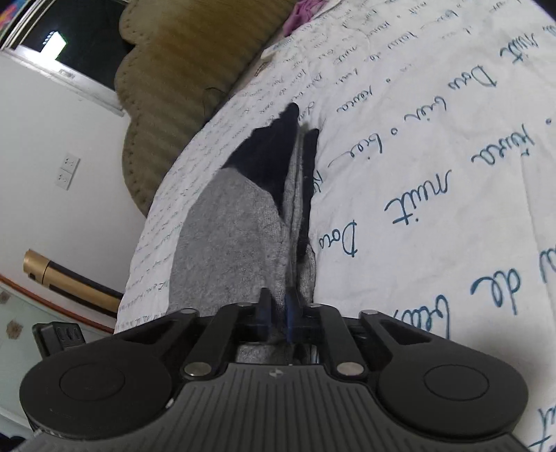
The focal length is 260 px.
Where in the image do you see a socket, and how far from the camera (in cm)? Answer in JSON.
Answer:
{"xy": [69, 168], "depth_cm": 89.6}

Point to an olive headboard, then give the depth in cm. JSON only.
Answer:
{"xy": [180, 87], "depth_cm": 97.9}

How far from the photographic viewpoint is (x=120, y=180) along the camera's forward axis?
103.0 centimetres

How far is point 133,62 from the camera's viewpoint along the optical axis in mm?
839

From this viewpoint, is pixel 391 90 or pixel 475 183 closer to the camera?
pixel 475 183

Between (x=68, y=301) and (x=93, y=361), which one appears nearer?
(x=93, y=361)

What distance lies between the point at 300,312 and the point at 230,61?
128.7cm

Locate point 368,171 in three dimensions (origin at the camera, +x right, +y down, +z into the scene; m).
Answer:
(0.062, -0.042, 0.163)

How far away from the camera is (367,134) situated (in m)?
0.178

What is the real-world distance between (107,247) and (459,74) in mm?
1365

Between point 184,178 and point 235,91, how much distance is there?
596mm

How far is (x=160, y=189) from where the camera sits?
3.003 feet

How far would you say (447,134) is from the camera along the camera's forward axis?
12.0 cm

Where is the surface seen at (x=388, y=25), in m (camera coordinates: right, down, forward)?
(0.133, -0.249, 0.211)

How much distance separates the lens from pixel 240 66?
105.6 centimetres

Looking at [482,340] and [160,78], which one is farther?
[160,78]

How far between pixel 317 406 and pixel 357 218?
0.126m

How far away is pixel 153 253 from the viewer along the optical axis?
590mm

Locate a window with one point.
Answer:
(69,42)

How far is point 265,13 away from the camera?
97.8 cm
